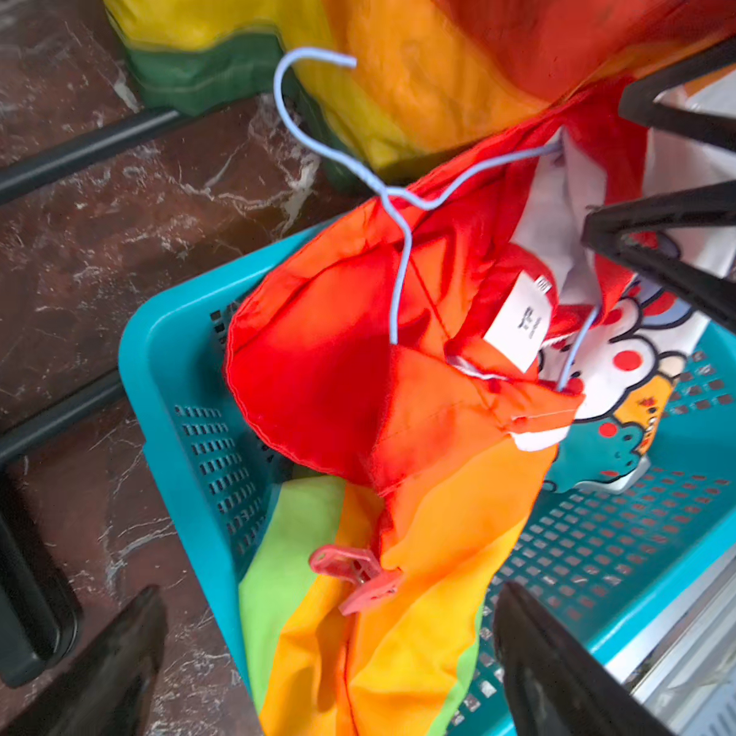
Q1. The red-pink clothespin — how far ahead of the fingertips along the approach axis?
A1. Roughly 0.061 m.

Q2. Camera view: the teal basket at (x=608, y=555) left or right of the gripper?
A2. For the teal basket, it's right.

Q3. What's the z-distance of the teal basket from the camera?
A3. Close to 0.259 m.

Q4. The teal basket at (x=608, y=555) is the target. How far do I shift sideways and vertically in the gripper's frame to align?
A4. You'd move 0.174 m right and 0.129 m down.

